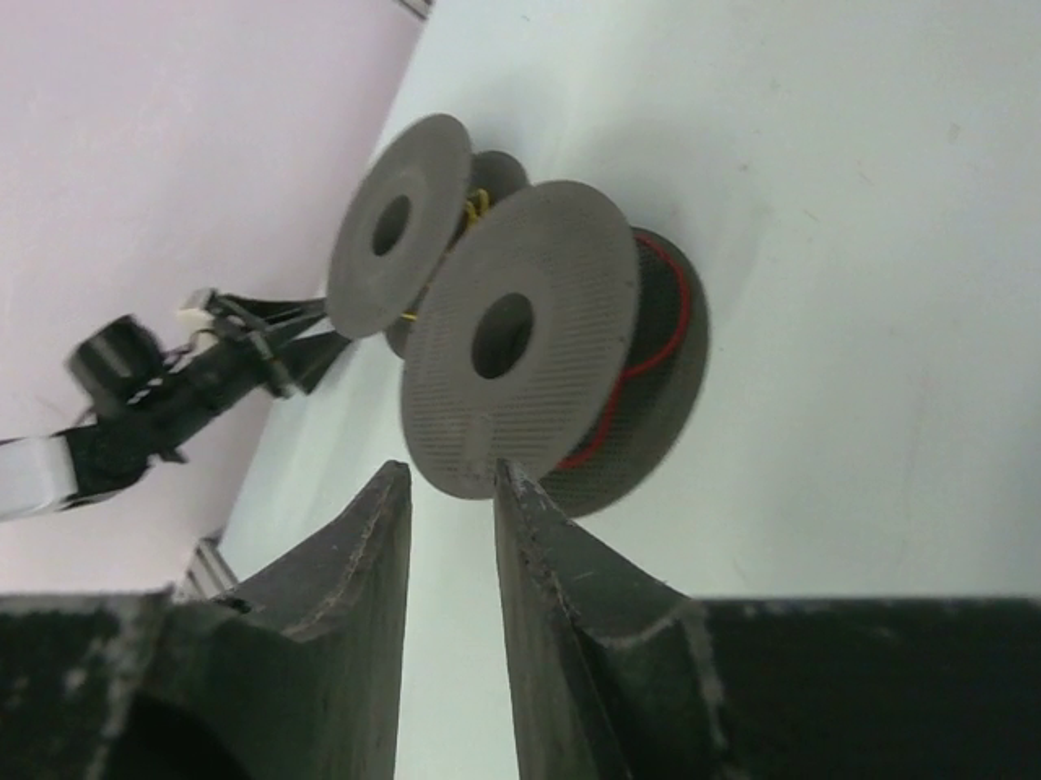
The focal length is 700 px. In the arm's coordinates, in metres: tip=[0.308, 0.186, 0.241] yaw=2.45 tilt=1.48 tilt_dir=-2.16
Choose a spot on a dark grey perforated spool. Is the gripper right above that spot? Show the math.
Dark grey perforated spool: pixel (518, 405)
Going straight down, the gripper lands at: (885, 631)
Offset right in the image ≈ -0.127 m
Offset up in the image ≈ 0.133 m
Image right, in the arm's axes = (cos(yaw), sin(yaw)) = (cos(2.45), sin(2.45)) = (-0.770, 0.638)
Image up, in the arm's axes = (-sin(yaw), cos(yaw)) = (-0.638, -0.770)
Move = offset right × image right + offset up × image up = -0.127 × (-0.770, 0.638) + 0.133 × (-0.638, -0.770) = (0.013, -0.183) m
New position = tip + move = (0.308, 0.186) + (0.013, -0.183) = (0.321, 0.003) m
Length of the move = √(0.013² + (-0.183)²) = 0.183 m
Lined up (within 0.02 m)? 0.183 ≥ 0.02, so no
